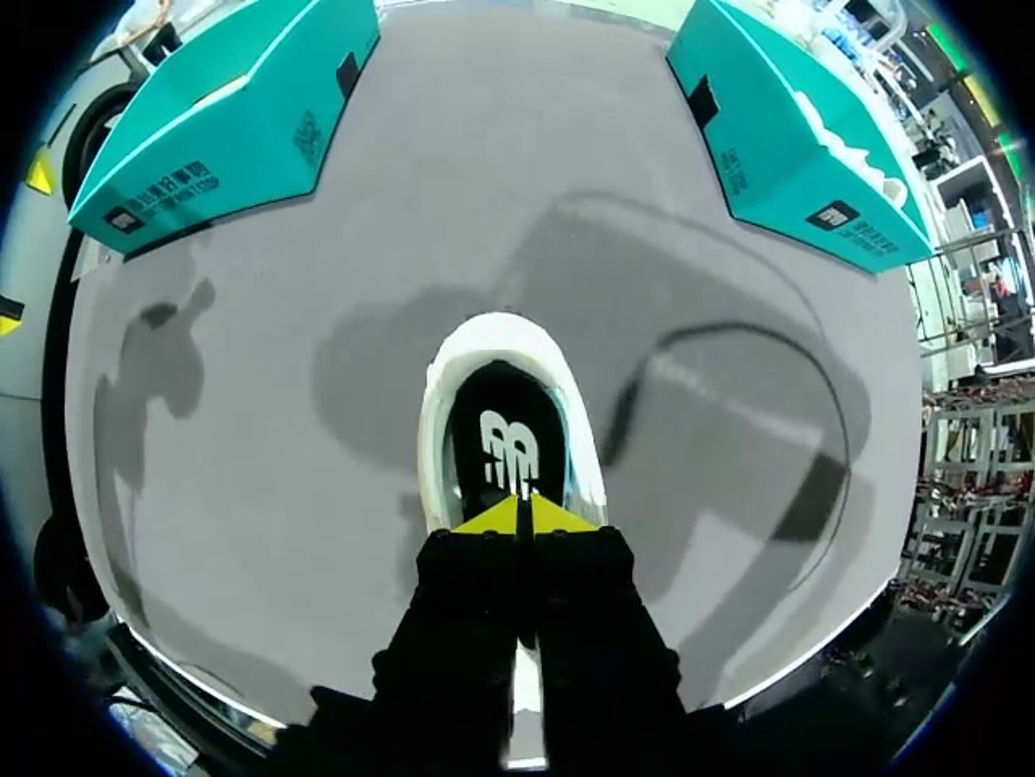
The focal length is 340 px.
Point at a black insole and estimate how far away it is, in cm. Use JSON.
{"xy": [505, 420], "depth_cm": 15.4}
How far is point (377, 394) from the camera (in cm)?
22.6
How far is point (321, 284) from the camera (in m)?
0.23
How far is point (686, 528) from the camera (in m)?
0.24
